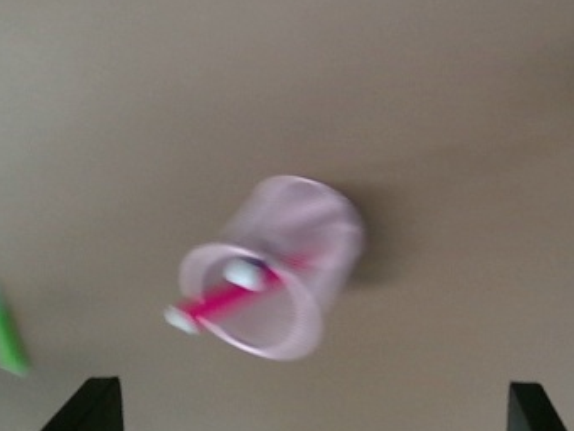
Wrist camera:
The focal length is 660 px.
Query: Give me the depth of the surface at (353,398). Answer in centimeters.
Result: Maybe 60.2 cm.
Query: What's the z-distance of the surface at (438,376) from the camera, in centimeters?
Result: Its depth is about 54.2 cm.
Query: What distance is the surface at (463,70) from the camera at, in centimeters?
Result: Roughly 39.2 cm from the viewpoint.
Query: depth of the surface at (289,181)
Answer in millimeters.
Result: Roughly 484 mm from the viewpoint.
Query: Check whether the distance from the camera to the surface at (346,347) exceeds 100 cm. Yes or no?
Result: No.
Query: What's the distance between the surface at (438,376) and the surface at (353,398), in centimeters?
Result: Straight line: 9.3 cm.
